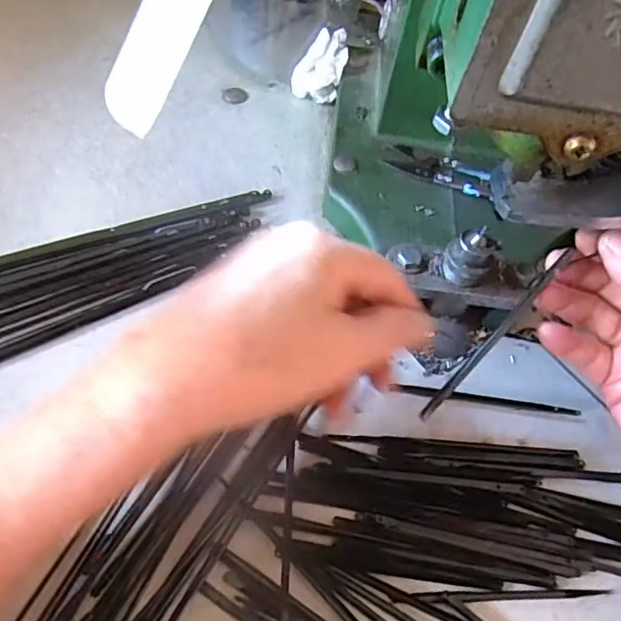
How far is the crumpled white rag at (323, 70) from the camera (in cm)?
39.6
